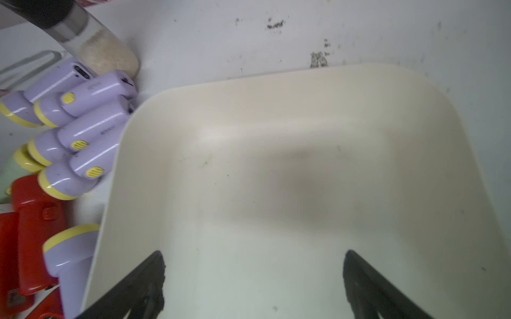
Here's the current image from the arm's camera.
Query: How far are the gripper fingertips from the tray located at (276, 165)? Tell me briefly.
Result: The separation between the fingertips and the tray located at (276, 165) measures 116 millimeters.
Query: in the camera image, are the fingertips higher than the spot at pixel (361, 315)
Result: Yes.
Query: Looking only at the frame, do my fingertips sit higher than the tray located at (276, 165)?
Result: No.
